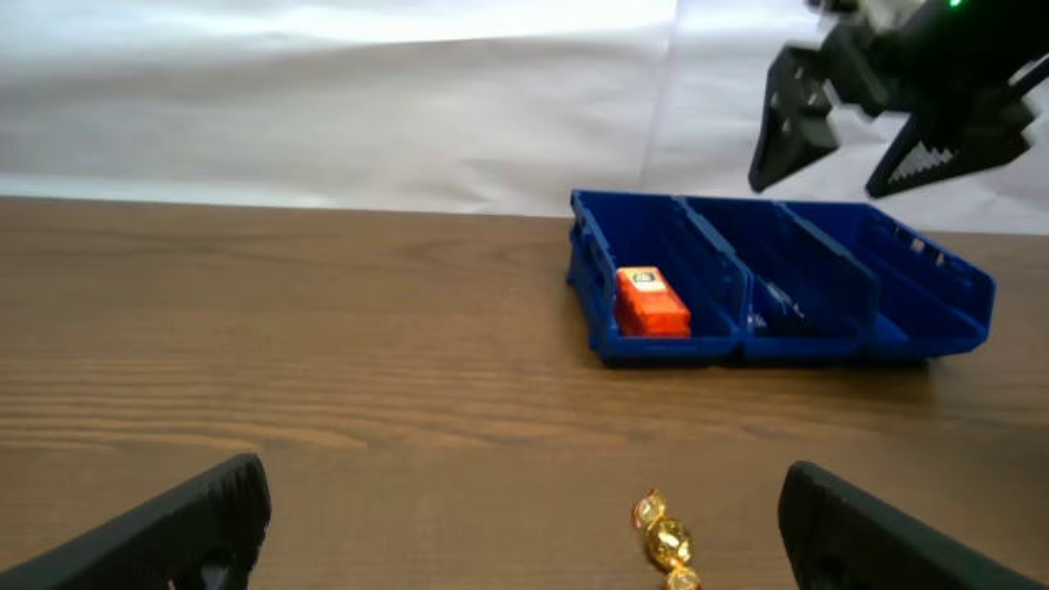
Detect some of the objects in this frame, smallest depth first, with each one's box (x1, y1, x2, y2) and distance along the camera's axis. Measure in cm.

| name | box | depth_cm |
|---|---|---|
| gold wrapped candy | [633, 490, 702, 590] | 26.4 |
| orange box | [615, 267, 690, 338] | 39.2 |
| blue plastic bin | [569, 190, 995, 362] | 45.9 |

